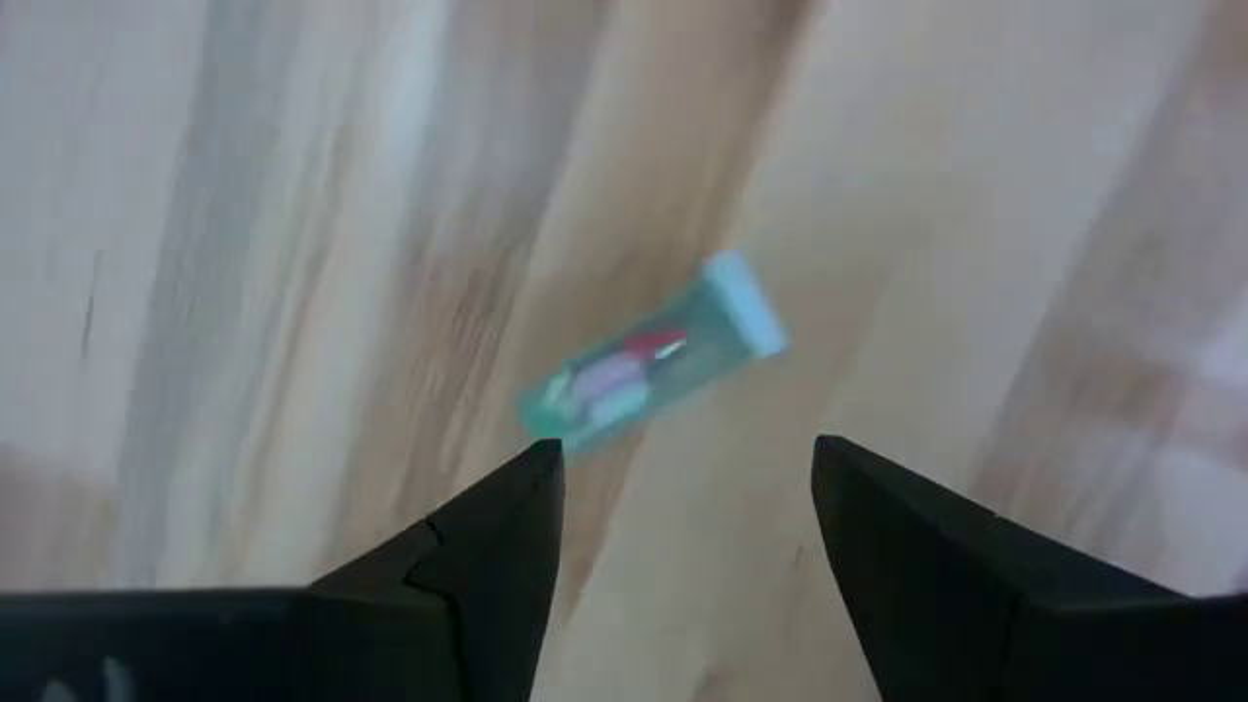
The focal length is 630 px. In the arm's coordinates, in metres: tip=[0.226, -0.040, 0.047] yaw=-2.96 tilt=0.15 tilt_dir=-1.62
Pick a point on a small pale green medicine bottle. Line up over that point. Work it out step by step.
Small pale green medicine bottle: pixel (644, 371)
Where the gripper would land: (661, 384)
Gap right in the image ≈ -0.004 m
Gap up in the image ≈ 0.004 m
Image right, in the arm's axes = (cos(yaw), sin(yaw)) = (cos(-2.96), sin(-2.96)) = (-0.984, -0.181)
Image up, in the arm's axes = (-sin(yaw), cos(yaw)) = (0.181, -0.984)
Move = gap right × image right + gap up × image up = -0.004 × (-0.984, -0.181) + 0.004 × (0.181, -0.984) = (0.005, -0.003) m
Target = tip + move = (0.226, -0.040) + (0.005, -0.003) = (0.231, -0.043) m
Distance to move = √(0.005² + (-0.003)²) = 0.006 m
Lined up to begin with (within 0.02 m)? 0.006 < 0.02, so yes
